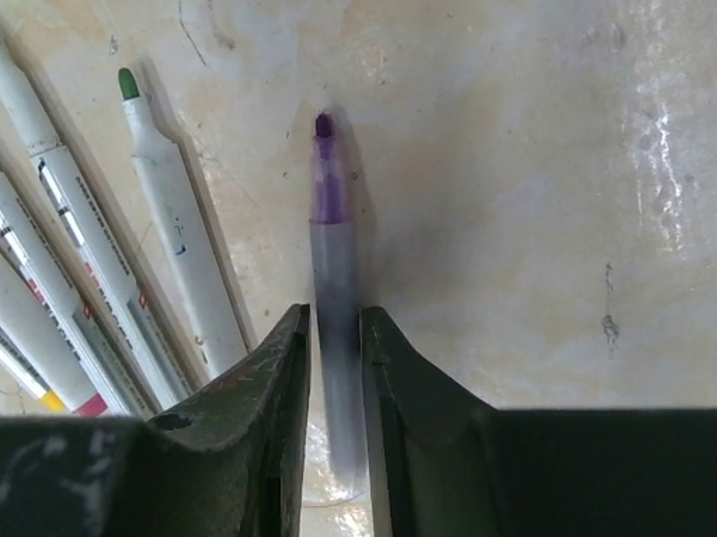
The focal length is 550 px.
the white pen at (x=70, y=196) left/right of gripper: Left
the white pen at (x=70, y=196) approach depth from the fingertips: 1.0 inches
